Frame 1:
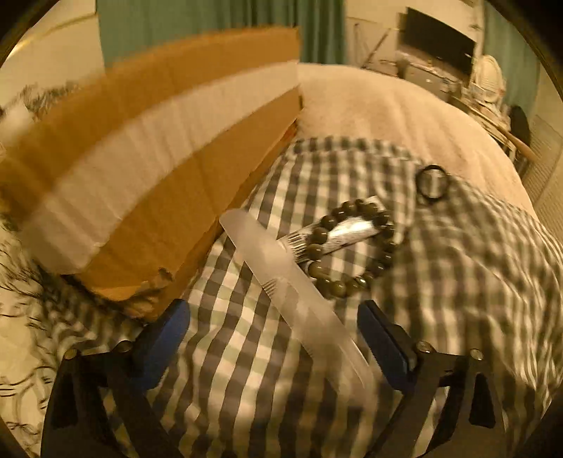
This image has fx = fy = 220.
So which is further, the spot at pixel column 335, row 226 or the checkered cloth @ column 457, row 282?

spot at pixel column 335, row 226

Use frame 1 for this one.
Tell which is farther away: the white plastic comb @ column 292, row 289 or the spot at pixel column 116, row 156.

white plastic comb @ column 292, row 289

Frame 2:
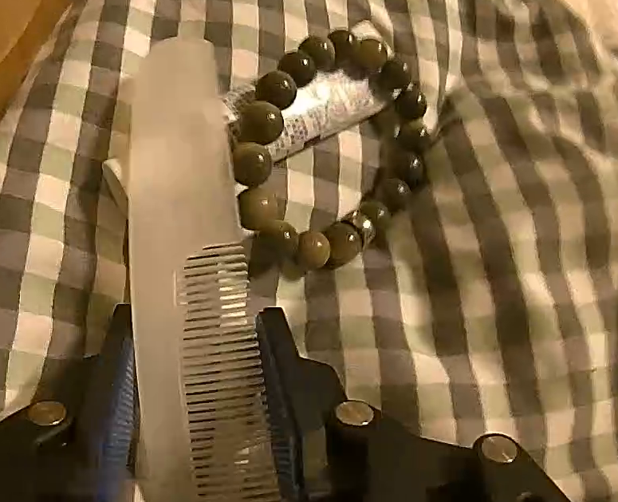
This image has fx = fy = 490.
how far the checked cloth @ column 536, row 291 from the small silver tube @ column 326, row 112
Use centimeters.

8.2

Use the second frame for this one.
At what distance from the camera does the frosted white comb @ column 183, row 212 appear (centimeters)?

11.0

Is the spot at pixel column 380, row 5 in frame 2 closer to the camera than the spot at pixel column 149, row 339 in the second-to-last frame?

nope

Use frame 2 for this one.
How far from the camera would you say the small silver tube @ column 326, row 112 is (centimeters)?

14.7

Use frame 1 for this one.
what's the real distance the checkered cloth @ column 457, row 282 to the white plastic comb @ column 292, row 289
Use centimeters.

11.1

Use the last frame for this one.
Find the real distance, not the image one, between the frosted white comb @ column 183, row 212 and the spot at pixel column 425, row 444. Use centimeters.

7.3

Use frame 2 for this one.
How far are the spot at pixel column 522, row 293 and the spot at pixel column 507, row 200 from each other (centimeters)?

3.0

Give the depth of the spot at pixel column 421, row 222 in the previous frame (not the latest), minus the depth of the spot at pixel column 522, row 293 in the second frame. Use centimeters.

2.8

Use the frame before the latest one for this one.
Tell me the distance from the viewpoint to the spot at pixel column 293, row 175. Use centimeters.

19.1

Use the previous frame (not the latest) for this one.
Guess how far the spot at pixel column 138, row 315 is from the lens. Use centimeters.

9.3

